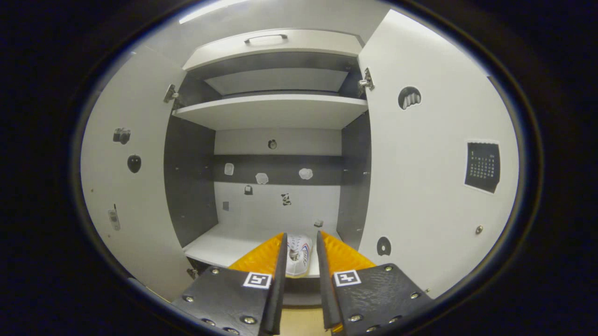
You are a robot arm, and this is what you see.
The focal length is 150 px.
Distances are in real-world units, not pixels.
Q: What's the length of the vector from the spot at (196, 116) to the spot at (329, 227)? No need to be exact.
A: Approx. 0.64 m
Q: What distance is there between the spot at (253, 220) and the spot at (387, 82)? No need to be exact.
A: Approx. 0.63 m
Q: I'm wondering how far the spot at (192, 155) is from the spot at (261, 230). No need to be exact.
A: Approx. 0.40 m
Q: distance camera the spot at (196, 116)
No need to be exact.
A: Approx. 0.33 m
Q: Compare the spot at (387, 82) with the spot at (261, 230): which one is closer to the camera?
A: The spot at (387, 82)
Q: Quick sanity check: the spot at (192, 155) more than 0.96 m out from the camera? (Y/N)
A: N
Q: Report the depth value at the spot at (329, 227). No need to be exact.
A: Approx. 0.55 m
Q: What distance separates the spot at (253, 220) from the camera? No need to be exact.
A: Approx. 0.55 m
